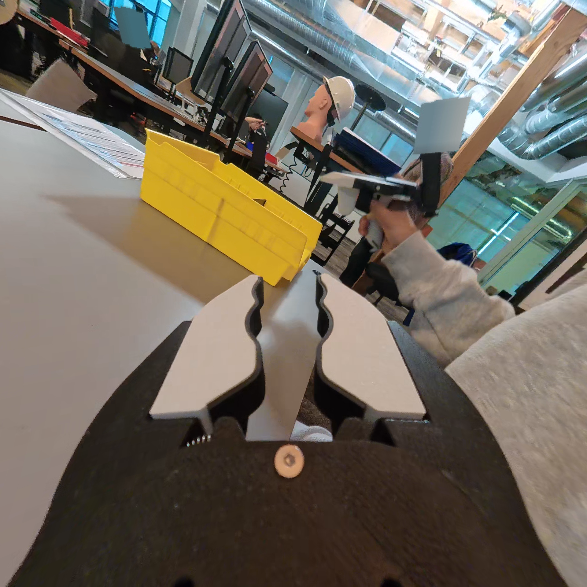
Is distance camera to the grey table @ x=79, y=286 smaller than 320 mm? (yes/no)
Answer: yes
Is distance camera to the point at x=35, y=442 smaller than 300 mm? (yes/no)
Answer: yes
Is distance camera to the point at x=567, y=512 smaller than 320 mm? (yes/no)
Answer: yes
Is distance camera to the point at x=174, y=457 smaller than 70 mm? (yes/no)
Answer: yes
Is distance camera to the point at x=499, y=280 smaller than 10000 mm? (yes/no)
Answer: yes
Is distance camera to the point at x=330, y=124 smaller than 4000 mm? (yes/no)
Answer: yes
